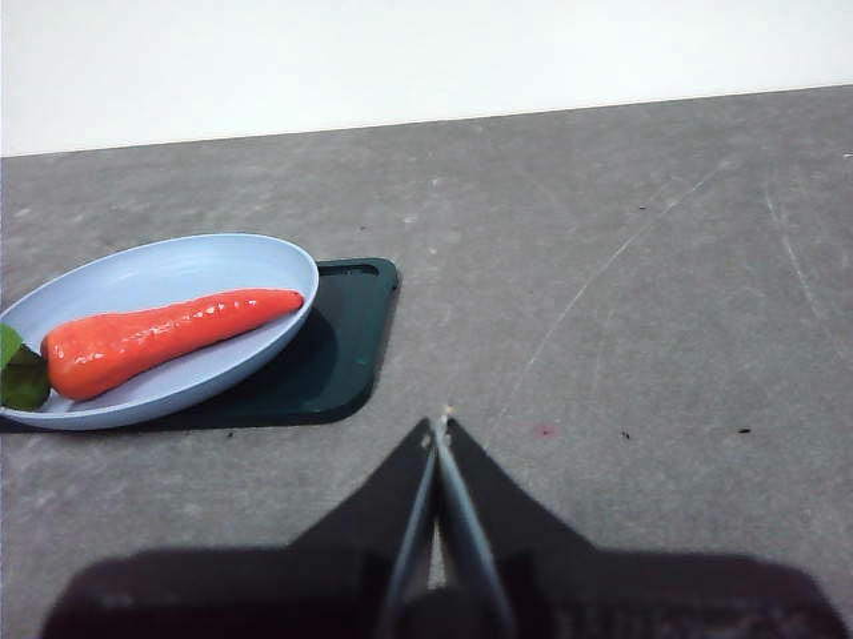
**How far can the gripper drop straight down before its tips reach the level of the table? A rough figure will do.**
118 millimetres.

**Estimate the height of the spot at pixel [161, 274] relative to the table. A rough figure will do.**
17 millimetres.

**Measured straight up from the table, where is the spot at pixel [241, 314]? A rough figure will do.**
27 millimetres.

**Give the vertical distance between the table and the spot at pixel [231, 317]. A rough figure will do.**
28 millimetres.

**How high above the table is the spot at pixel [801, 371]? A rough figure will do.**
0 millimetres.

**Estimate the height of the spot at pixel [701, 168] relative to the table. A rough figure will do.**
0 millimetres.

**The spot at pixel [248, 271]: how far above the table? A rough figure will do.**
16 millimetres.

